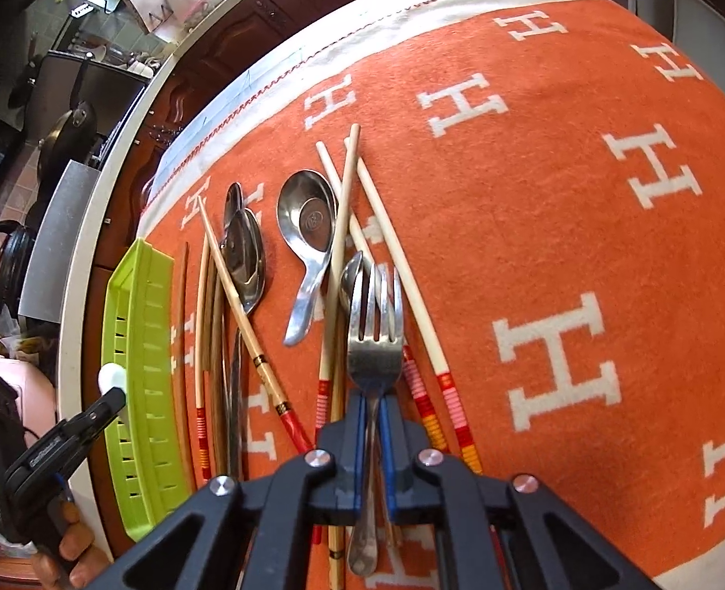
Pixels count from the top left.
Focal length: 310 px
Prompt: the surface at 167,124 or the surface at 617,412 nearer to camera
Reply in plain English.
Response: Between the surface at 617,412 and the surface at 167,124, the nearer to the camera turns out to be the surface at 617,412.

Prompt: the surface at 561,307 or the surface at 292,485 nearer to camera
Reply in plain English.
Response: Between the surface at 292,485 and the surface at 561,307, the nearer to the camera turns out to be the surface at 292,485.

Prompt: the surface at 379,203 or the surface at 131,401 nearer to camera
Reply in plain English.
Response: Between the surface at 131,401 and the surface at 379,203, the nearer to the camera turns out to be the surface at 379,203.

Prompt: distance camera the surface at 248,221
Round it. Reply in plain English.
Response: The surface at 248,221 is at a depth of 7 in.

